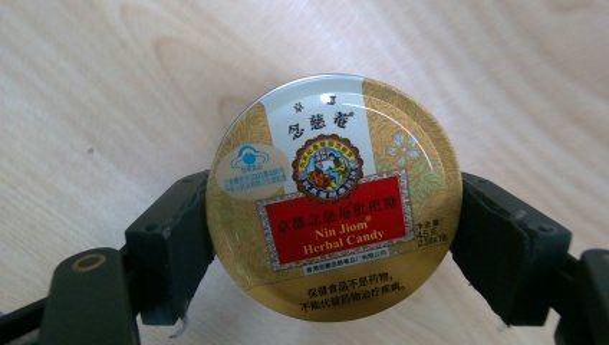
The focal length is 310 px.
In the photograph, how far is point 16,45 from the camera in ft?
0.357

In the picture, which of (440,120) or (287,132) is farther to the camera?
(440,120)

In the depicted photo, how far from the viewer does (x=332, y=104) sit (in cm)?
7.5

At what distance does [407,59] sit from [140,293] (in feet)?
0.388

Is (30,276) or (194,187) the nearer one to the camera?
(194,187)

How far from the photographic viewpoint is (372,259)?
0.084m

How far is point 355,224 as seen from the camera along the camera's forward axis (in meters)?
0.081

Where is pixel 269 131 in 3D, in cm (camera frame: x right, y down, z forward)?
(-0.8, -1.0, 7.5)

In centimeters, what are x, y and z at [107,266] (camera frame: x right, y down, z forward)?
(-3.9, 1.9, 6.2)

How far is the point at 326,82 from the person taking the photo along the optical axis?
0.244ft

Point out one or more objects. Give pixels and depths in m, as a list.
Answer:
- glossy red label (339, 227): 0.081 m

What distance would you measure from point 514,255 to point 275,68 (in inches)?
3.78

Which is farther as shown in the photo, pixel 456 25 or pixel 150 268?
pixel 456 25

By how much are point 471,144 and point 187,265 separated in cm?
12.1

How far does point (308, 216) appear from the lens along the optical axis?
0.080 metres

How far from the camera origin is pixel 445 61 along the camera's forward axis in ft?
0.407

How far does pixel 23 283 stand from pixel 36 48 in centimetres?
9.5

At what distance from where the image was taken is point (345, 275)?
0.084m
